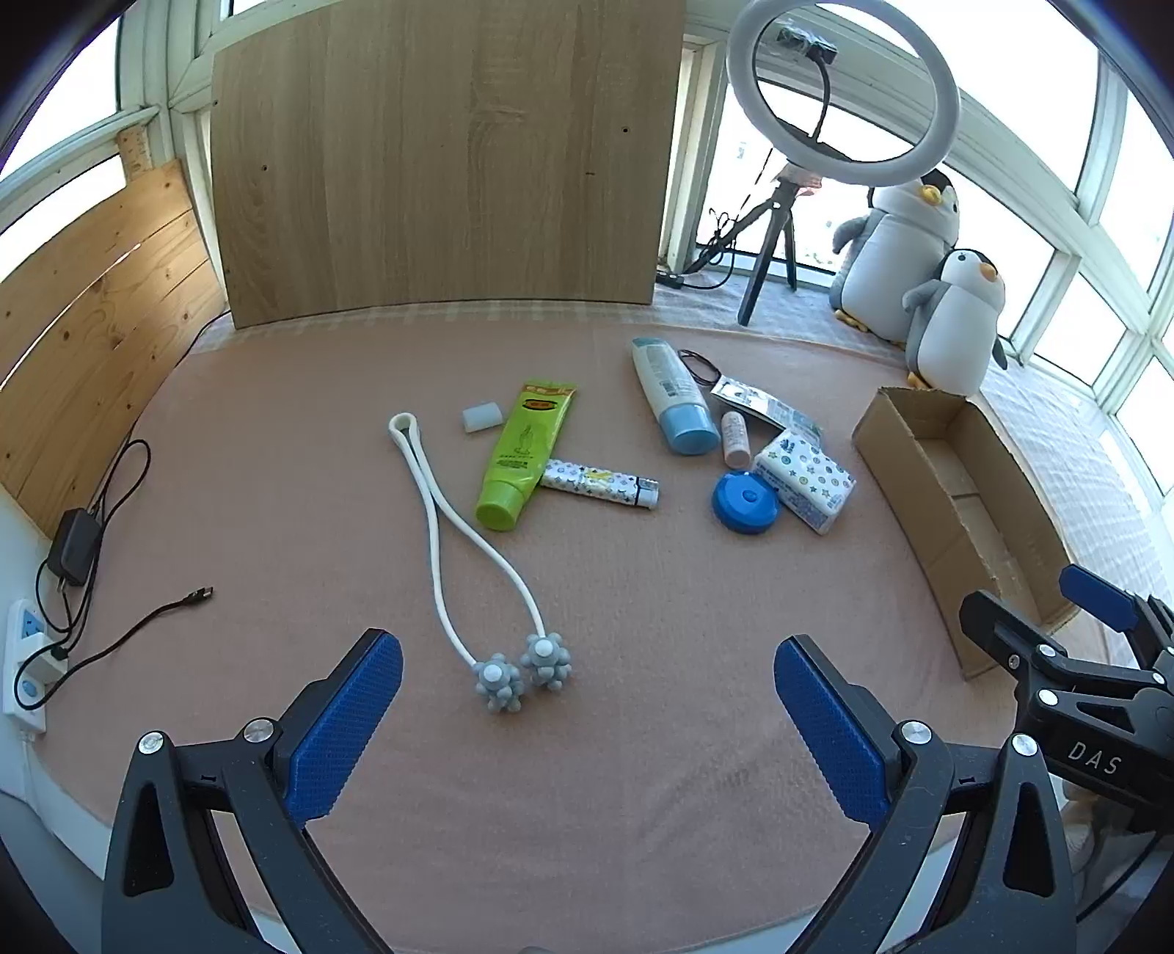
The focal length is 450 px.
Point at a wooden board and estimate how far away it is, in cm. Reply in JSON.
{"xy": [440, 163], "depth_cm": 35.8}
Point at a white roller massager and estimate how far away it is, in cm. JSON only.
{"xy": [498, 561], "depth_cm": 26.7}
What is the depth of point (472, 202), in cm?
39.4
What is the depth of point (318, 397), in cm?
36.2
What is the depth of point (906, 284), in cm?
44.7
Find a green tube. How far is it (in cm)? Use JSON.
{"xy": [524, 452], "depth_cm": 31.8}
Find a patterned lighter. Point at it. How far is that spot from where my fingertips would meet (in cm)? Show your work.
Where the fingertips would meet: pixel (588, 618), depth ≈ 13.1 cm
Patterned lighter: pixel (596, 483), depth ≈ 31.1 cm
Forward = object depth - fingertip depth = 31.1 - 13.1 = 18.0 cm
Right of the fingertips ≈ 0.5 cm
Down from the fingertips ≈ -4.7 cm
Total distance = √(forward² + right² + down²) = √(18.0² + 0.5² + (-4.7)²) = 18.6 cm
